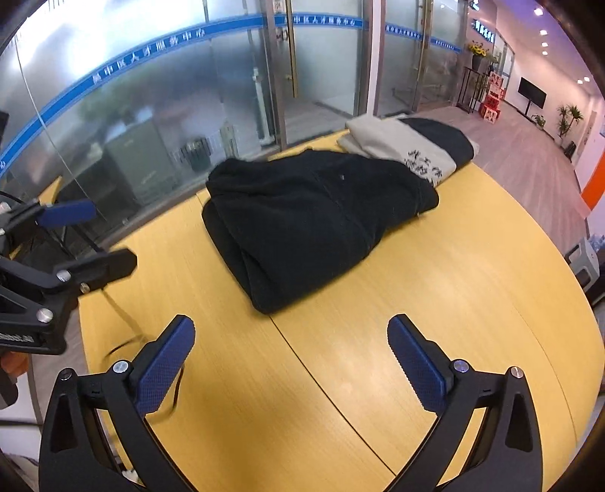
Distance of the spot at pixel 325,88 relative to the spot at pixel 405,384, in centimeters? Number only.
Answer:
216.8
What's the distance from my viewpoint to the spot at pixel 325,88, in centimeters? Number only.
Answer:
170.4
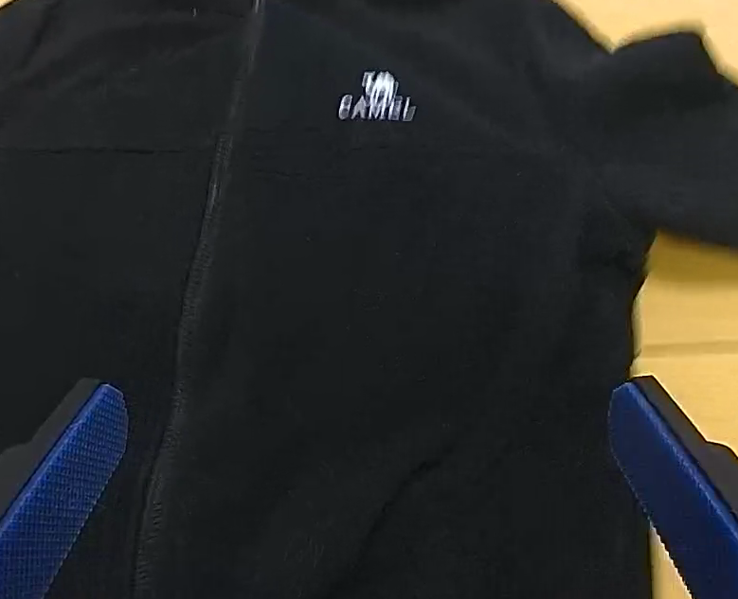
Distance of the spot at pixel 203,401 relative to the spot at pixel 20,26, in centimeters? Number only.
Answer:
36.3
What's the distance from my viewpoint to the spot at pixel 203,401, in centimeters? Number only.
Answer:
30.0
